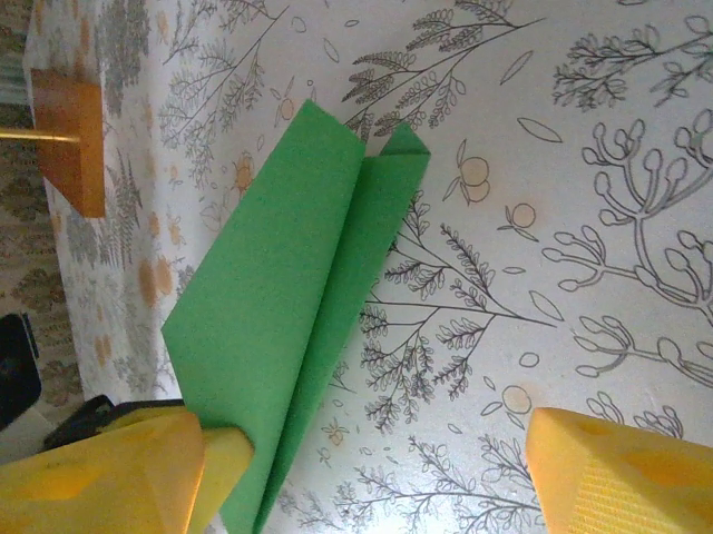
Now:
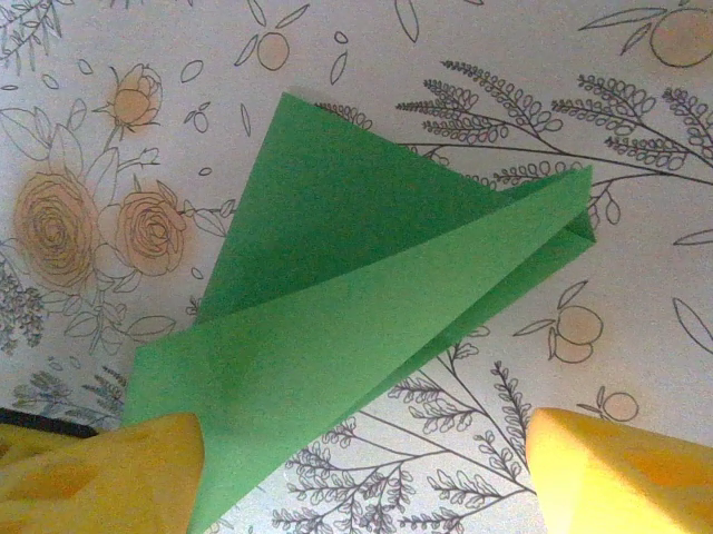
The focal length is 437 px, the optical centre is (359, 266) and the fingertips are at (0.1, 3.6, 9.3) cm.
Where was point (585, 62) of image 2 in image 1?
[412, 15]
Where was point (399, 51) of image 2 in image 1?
[333, 72]
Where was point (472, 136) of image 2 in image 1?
[378, 92]
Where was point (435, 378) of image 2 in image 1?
[413, 256]
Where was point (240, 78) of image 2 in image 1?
[277, 132]
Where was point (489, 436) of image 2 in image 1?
[458, 283]
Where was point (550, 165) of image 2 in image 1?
[419, 82]
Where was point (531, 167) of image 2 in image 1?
[411, 90]
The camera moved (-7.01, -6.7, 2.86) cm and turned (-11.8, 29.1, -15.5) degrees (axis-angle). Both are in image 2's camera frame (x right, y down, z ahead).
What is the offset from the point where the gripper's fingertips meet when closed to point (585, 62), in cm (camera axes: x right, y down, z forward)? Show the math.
Match in image 1: (412, 15)
Lens distortion: small
Without the rotation = (412, 15) rotated by (11.8, -29.1, 15.5) degrees = (269, -137)
Parallax in x = 269 - 585 = -316 px
Pixels from centre = 269 - 359 = -90 px
Depth = (focal length * move right - pixels from centre * move ahead) / parallax = (437 * (-7.01) - (-90) * 2.86) / (-316) = (-3063.37 - (-257.4)) / (-316) = -2805.97 / (-316) = 8.9 cm
Right of the camera = (x - centre x) * depth / focal length = (585 - 359) * 8.9 / 437 = 4.6 cm
Down from the camera = (y - centre y) * depth / focal length = (62 - 266) * 8.9 / 437 = -4.2 cm
Offset = (right, down, depth) - fingertips = (4.6, -4.2, 8.9) - (0.1, 3.6, 9.3) = (4.5, -7.8, -0.4) cm
Between the fingers? no
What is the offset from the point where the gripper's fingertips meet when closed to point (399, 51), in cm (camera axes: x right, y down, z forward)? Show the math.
Match in image 1: (333, 72)
Lens distortion: small
Without the rotation = (333, 72) rotated by (11.8, -29.1, 15.5) degrees = (152, -127)
Parallax in x = 152 - 399 = -247 px
Pixels from centre = 152 - 359 = -207 px
Depth = (focal length * move right - pixels from centre * move ahead) / parallax = (437 * (-7.01) - (-207) * 2.86) / (-247) = (-3063.37 - (-592.02)) / (-247) = -2471.35 / (-247) = 10.0 cm
Right of the camera = (x - centre x) * depth / focal length = (399 - 359) * 10.0 / 437 = 0.9 cm
Down from the camera = (y - centre y) * depth / focal length = (51 - 266) * 10.0 / 437 = -4.9 cm
Offset = (right, down, depth) - fingertips = (0.9, -4.9, 10.0) - (0.1, 3.6, 9.3) = (0.8, -8.5, 0.7) cm
Between the fingers? no
